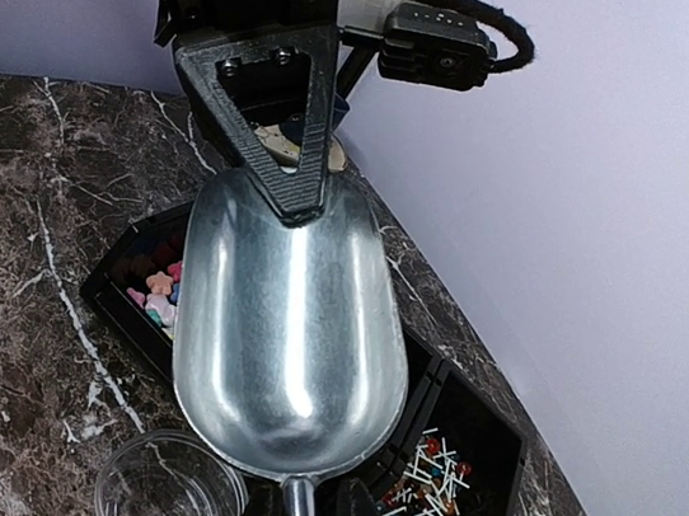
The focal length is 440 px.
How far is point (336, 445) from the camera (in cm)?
10.2
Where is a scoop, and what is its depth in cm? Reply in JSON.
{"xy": [290, 365], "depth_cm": 12.1}
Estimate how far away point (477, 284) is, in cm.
62.0
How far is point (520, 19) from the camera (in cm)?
52.7
